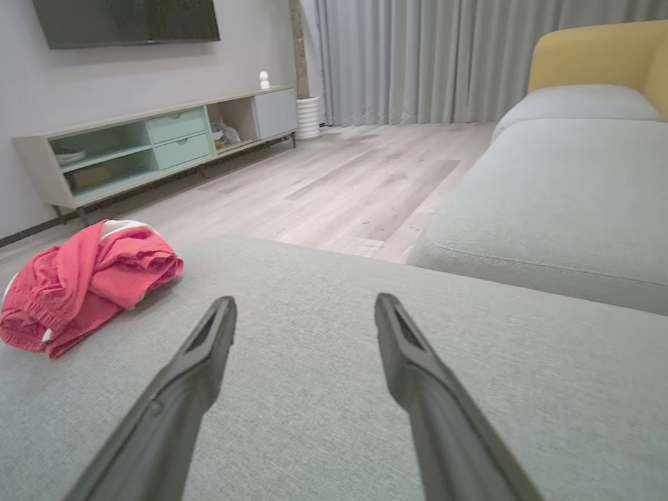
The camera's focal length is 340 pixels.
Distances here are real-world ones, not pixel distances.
The segment joining the spot at (x=253, y=361) and the spot at (x=224, y=138) has a length of 2.70 m.
The spot at (x=208, y=388) appears at a camera distance of 0.08 m.
The depth of the spot at (x=253, y=361) is 0.30 m.
A straight line from the spot at (x=653, y=408) to the spot at (x=152, y=418) would be 0.31 m long.
